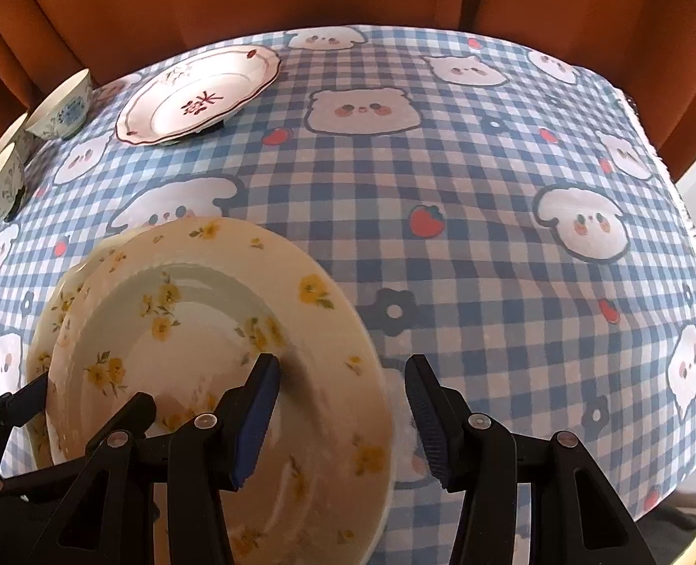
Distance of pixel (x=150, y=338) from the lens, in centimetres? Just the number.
12.8
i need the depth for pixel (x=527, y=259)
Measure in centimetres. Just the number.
18.4
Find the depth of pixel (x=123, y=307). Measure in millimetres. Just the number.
122
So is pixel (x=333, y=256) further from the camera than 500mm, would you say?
no
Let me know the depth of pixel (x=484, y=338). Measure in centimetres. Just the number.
16.4
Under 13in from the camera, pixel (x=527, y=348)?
yes
